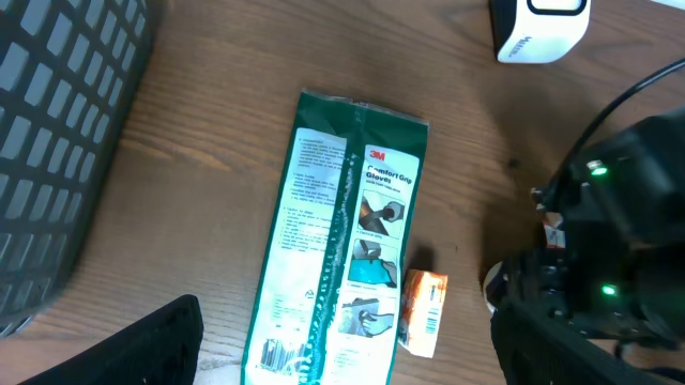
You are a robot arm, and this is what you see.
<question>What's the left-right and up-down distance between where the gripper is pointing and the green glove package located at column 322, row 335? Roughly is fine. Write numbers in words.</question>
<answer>Left: two centimetres and down: eighteen centimetres.</answer>
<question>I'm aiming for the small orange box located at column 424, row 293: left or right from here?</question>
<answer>Right.</answer>
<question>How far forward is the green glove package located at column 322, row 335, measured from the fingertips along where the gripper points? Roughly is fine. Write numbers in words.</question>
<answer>Fifteen centimetres.</answer>
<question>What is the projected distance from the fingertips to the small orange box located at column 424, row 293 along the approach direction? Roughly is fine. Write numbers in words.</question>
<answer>Eighteen centimetres.</answer>
